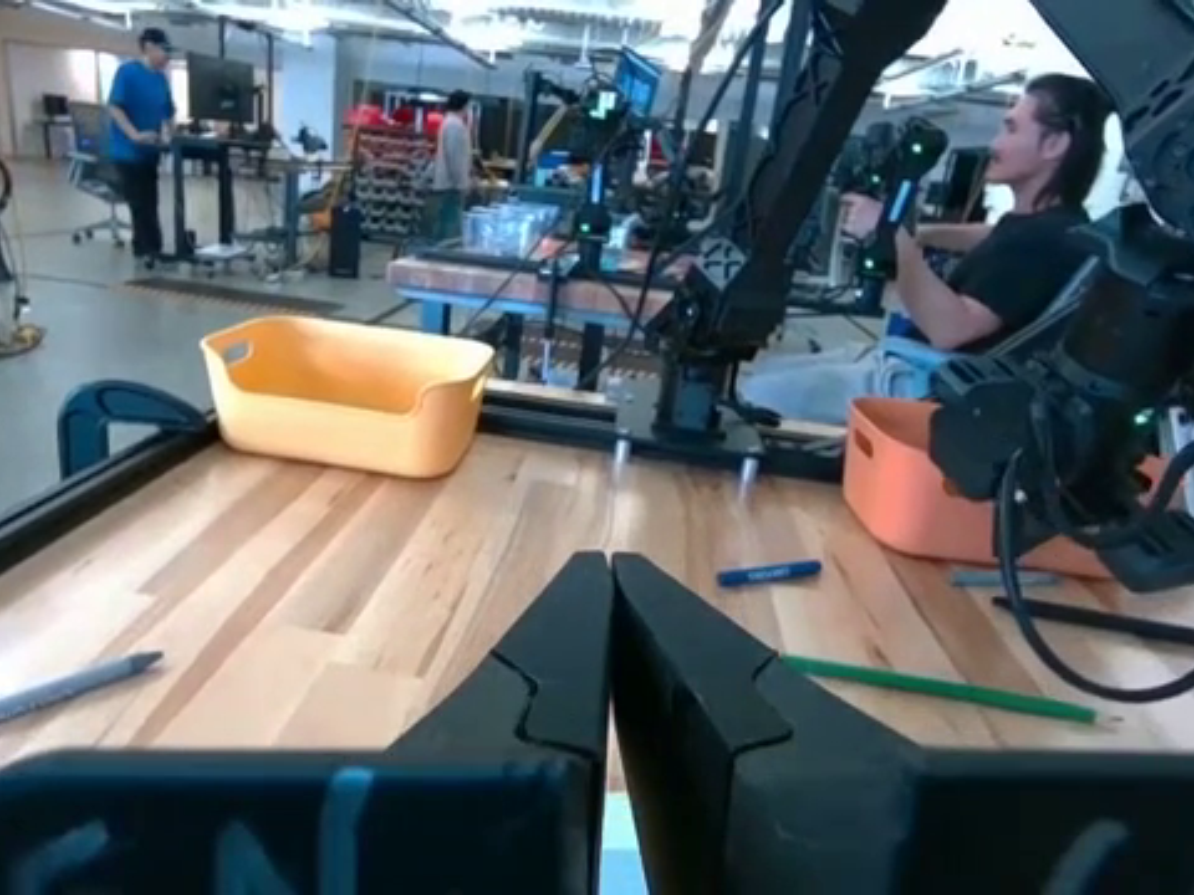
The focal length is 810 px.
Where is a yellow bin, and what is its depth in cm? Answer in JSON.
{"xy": [339, 418], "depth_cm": 57.4}
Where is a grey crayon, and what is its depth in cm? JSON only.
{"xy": [130, 667], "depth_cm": 34.6}
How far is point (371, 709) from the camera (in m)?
0.344
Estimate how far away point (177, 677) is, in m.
0.350
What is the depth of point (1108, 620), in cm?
48.6
